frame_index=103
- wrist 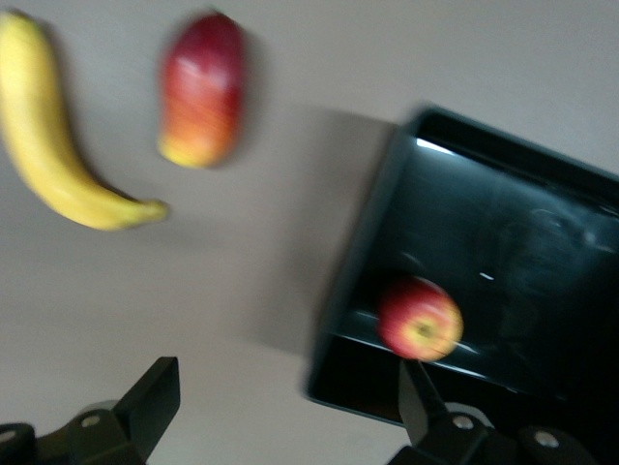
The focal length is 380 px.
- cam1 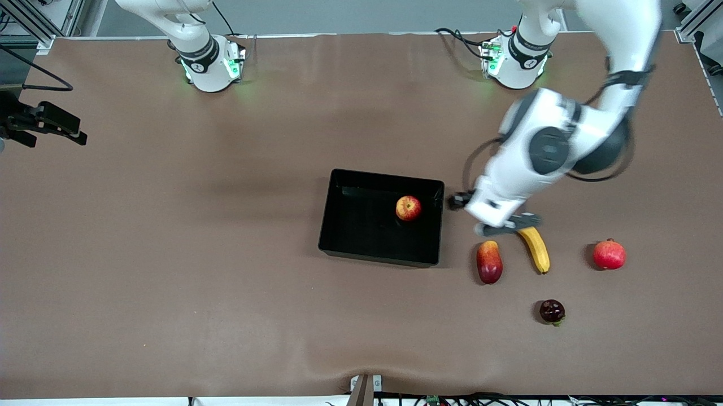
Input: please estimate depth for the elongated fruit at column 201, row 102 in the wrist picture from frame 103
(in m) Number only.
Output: 0.281
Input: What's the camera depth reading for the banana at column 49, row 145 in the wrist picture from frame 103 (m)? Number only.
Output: 0.315
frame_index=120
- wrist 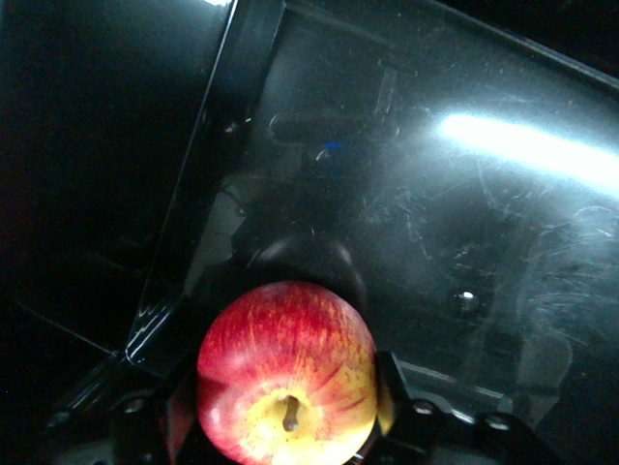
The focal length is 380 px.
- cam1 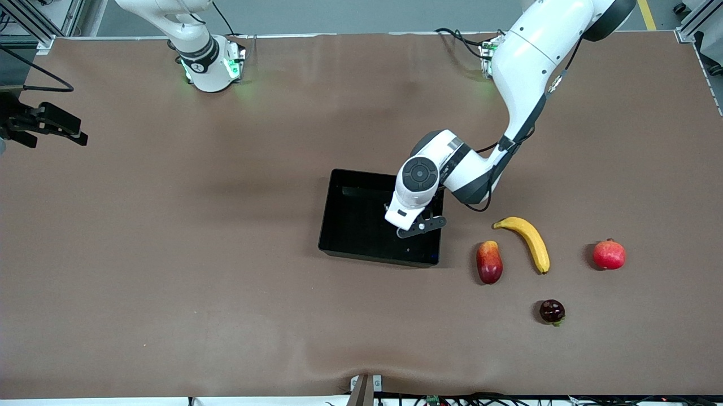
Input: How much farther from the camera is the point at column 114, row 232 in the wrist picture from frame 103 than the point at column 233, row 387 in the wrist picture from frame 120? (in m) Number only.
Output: 0.237
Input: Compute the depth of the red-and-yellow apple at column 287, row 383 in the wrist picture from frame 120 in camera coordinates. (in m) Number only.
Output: 0.128
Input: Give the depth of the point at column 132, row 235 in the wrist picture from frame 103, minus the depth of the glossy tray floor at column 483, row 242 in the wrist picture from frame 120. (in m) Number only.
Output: 0.201
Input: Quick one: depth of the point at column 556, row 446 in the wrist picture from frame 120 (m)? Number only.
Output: 0.192
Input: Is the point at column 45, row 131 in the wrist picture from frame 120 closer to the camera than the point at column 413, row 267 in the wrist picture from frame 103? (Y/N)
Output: Y
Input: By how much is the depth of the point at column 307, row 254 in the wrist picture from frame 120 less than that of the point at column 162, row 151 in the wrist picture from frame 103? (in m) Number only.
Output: 0.168
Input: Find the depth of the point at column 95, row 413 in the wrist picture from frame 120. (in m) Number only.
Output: 0.165
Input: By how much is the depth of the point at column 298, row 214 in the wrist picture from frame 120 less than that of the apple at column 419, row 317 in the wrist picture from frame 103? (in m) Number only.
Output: 0.154
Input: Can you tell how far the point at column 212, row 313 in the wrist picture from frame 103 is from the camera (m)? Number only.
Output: 0.391
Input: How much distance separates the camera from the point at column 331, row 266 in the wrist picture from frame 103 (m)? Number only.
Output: 0.378
